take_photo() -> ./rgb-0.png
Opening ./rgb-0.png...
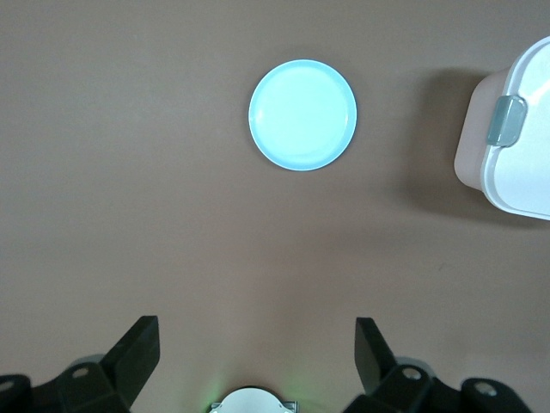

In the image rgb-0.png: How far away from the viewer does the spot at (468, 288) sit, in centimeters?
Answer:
Roughly 65.5cm from the viewpoint.
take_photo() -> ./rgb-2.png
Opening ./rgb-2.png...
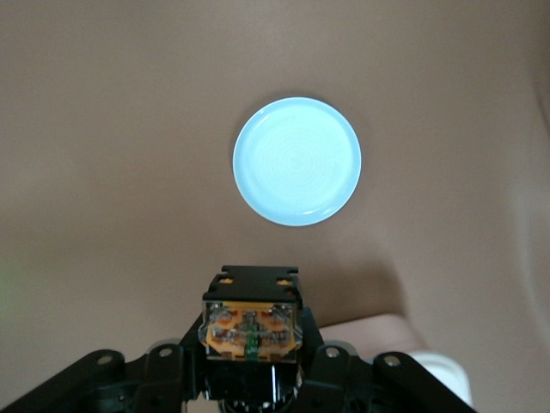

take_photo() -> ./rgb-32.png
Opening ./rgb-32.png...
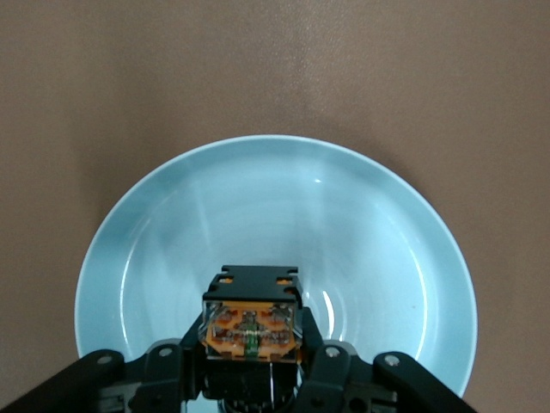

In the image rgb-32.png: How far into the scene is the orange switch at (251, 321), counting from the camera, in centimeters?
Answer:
I'd estimate 11.9cm.
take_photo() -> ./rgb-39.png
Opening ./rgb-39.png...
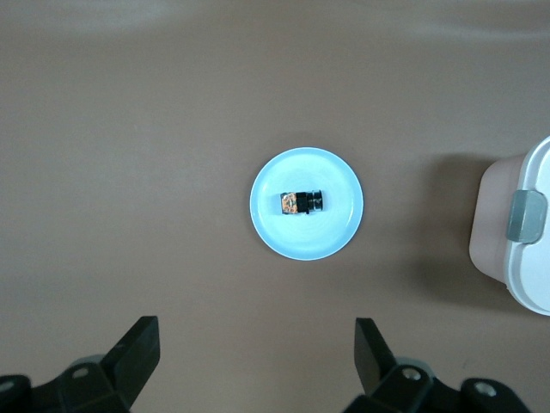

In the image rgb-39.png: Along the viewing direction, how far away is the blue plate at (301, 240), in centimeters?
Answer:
Around 56.7cm.
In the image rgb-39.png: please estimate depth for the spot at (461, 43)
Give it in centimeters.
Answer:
It's 55.1cm away.
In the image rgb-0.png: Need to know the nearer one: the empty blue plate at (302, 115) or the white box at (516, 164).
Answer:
That's the white box.
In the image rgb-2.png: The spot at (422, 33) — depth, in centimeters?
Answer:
I'd say 45.3cm.
